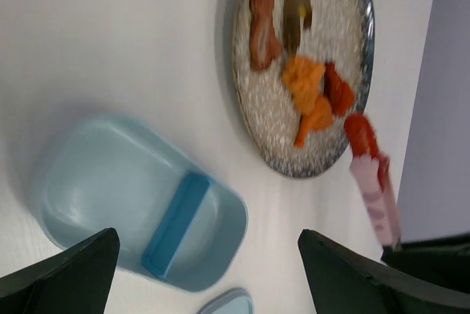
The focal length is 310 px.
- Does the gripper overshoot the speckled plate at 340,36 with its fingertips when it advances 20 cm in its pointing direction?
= No
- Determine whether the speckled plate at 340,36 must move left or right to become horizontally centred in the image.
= left
